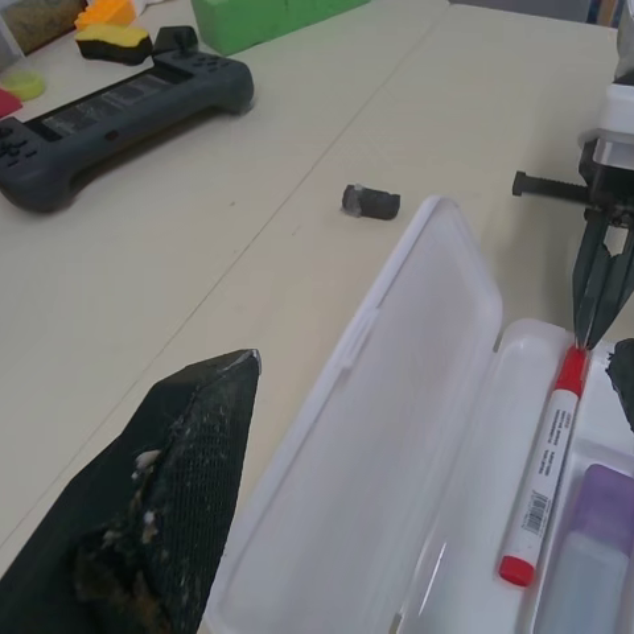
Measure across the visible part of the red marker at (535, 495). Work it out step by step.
True size ≈ 12.4 cm
Edges: (513, 583), (574, 346)
Size in pixels = √((574 - 513)² + (583 - 346)²) = 245 px
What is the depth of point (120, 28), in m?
0.532
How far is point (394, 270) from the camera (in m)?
0.215
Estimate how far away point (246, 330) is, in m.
0.316
